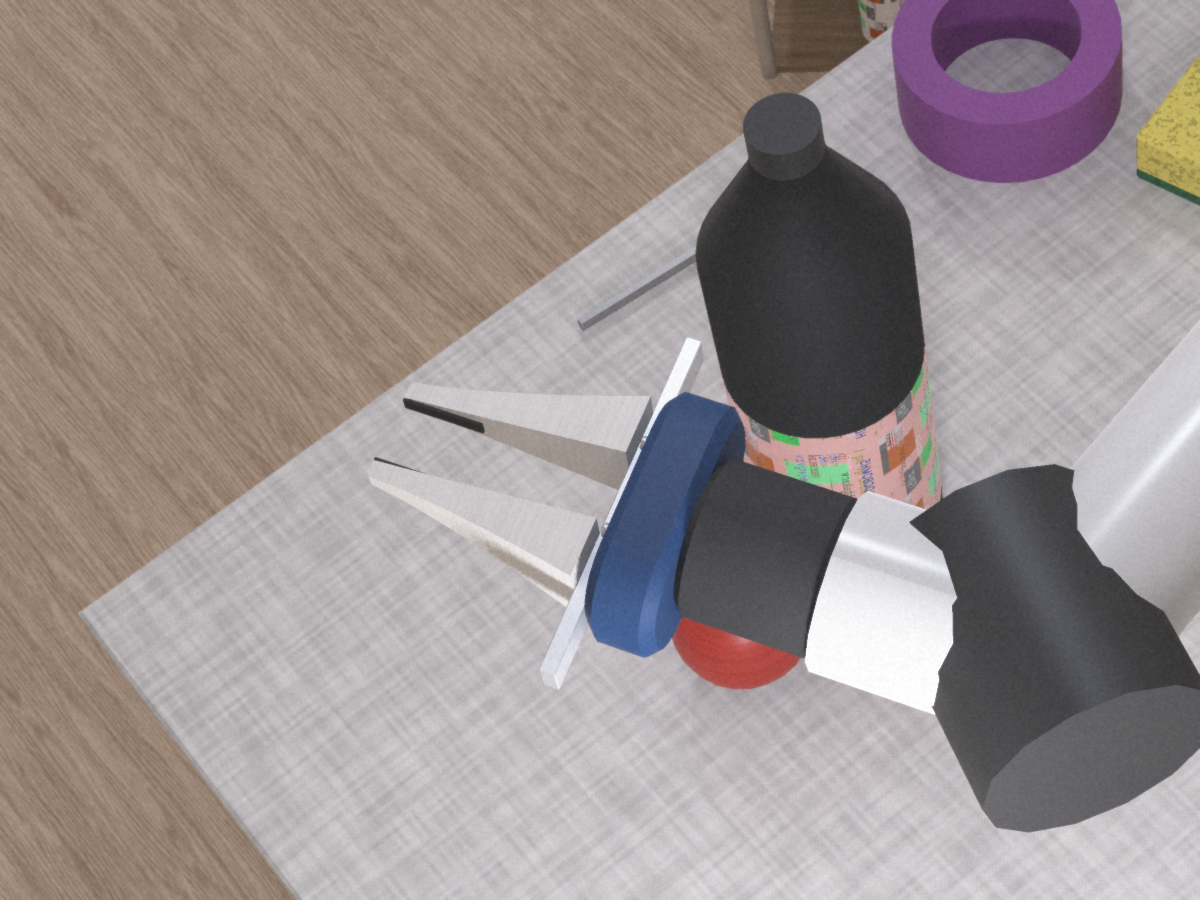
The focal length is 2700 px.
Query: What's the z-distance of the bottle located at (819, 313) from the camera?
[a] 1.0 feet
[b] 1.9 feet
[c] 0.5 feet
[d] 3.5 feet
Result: d
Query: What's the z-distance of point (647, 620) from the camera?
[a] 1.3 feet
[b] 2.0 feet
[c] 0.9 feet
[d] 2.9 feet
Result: d
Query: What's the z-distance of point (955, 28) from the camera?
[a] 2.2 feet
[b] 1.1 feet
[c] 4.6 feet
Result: c
